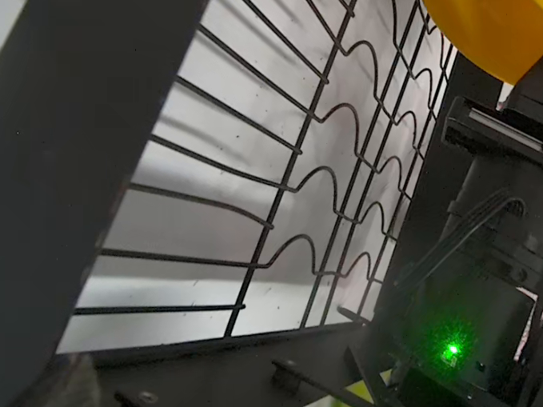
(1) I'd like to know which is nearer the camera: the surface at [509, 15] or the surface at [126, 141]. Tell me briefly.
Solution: The surface at [126, 141], by the look of it.
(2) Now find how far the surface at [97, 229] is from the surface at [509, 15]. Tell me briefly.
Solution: Roughly 29.3cm in a straight line.
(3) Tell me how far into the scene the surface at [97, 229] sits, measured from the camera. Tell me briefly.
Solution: About 10.9cm.
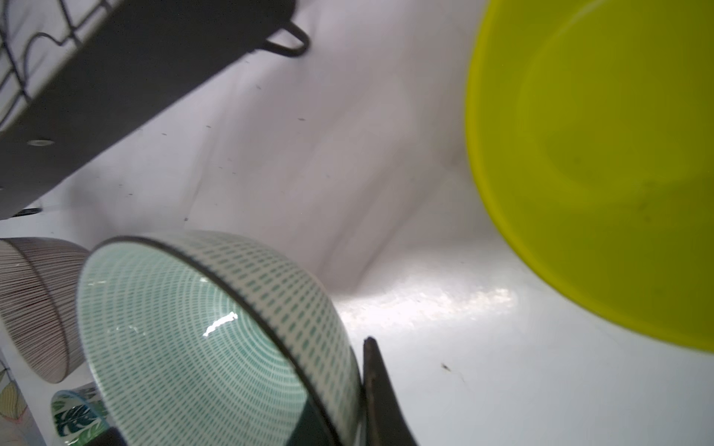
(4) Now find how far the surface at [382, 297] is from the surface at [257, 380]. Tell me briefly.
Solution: Roughly 7.4cm in a straight line.
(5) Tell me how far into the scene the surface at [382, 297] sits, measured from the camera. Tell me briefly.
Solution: About 14.5cm.
